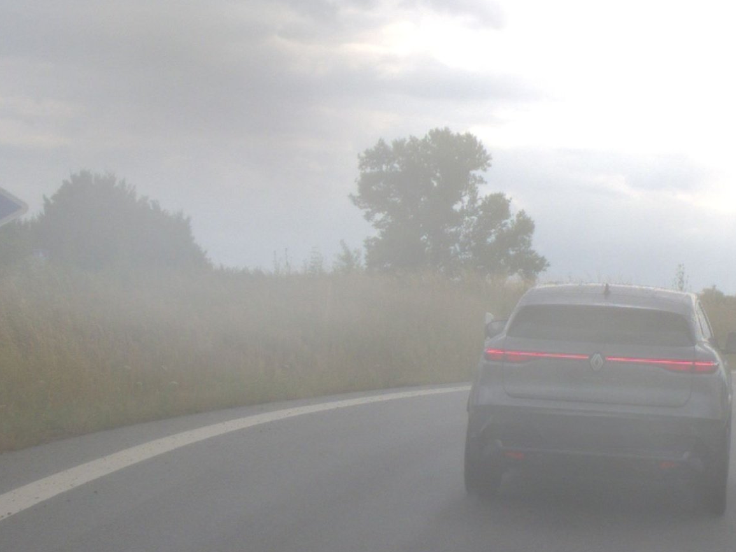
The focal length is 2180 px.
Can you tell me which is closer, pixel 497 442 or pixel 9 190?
pixel 497 442

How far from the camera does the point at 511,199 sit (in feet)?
44.2

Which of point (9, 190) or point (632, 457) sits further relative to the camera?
point (9, 190)

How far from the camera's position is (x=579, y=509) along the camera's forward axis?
1352cm

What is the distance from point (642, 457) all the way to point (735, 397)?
26.8 inches

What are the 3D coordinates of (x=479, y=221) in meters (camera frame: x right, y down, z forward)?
(0.70, -0.34, 13.73)

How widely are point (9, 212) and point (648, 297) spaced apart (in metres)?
10.8

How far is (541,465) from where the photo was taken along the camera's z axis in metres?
13.6

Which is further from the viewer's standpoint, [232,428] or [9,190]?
[9,190]

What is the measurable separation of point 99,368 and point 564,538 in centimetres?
1493

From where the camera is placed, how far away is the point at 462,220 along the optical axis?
13.6 m

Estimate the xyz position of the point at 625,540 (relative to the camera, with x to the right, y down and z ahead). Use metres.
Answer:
(1.59, 1.62, 13.45)

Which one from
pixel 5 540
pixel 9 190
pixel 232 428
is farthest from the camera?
pixel 9 190

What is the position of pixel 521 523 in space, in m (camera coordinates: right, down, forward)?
(0.96, 1.53, 13.56)

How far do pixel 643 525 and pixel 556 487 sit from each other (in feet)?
1.91

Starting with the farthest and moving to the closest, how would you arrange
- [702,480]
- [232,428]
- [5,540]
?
1. [232,428]
2. [702,480]
3. [5,540]

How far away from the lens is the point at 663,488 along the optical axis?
44.1 feet

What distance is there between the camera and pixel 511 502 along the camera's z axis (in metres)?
13.5

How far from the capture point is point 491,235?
1367cm

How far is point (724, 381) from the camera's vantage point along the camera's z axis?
13.5m

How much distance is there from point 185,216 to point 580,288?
995cm

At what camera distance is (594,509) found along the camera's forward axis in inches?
532

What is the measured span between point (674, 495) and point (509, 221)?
1.99m
